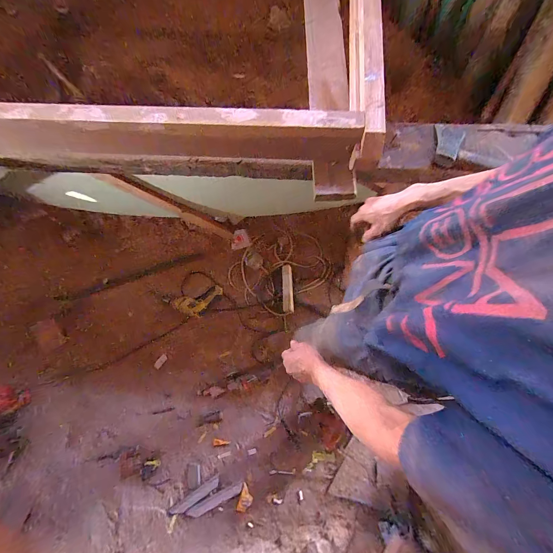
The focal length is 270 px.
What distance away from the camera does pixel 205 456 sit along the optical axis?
1256 mm

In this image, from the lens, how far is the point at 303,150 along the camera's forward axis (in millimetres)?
606

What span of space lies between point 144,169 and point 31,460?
1.40 metres

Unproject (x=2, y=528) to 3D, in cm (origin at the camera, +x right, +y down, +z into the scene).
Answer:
(-101.5, 93.5, 101.2)

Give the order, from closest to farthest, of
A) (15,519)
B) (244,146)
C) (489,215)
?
(489,215)
(244,146)
(15,519)

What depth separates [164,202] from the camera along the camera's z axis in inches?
45.32

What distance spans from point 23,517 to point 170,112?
1.58 meters

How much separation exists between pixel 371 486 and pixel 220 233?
4.236 ft

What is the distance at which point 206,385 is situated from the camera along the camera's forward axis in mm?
1322

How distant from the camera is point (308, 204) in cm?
134.0

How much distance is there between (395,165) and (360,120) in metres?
0.18

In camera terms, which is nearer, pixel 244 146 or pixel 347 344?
pixel 347 344

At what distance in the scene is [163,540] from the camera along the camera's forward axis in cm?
114.4

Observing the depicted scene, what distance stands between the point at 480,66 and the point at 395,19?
21.5 cm

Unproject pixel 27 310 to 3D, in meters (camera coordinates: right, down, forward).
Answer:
(-1.071, 0.148, 1.176)

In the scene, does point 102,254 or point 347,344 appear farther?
point 102,254

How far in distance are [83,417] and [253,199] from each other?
4.304ft

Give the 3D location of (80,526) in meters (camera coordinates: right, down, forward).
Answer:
(-0.804, 1.024, 1.118)

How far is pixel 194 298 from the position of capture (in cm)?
142.8

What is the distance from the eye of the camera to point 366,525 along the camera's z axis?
41.64 inches

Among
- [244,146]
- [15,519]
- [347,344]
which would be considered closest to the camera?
[347,344]

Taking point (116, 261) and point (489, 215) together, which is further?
point (116, 261)

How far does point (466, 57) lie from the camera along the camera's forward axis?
1.975ft
